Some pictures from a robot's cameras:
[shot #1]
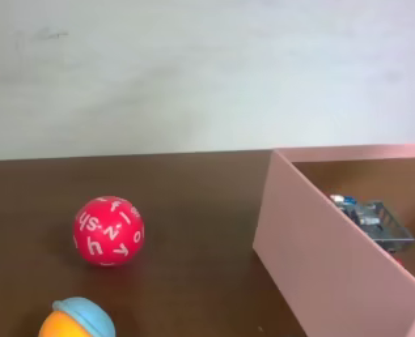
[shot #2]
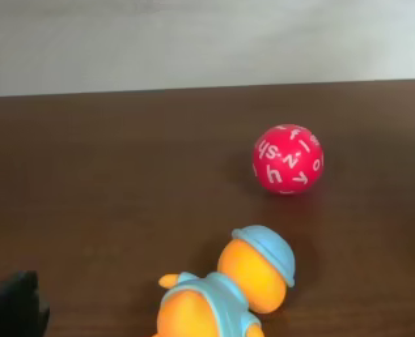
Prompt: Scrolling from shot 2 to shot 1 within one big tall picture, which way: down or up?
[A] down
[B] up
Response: B

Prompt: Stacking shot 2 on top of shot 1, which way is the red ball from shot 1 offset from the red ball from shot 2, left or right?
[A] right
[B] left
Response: B

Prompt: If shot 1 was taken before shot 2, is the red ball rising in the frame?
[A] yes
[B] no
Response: A

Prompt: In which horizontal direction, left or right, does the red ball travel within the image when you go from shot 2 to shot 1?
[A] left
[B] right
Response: A

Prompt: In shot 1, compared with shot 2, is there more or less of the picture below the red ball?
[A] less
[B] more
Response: A

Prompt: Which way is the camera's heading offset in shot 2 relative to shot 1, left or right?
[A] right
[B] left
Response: B

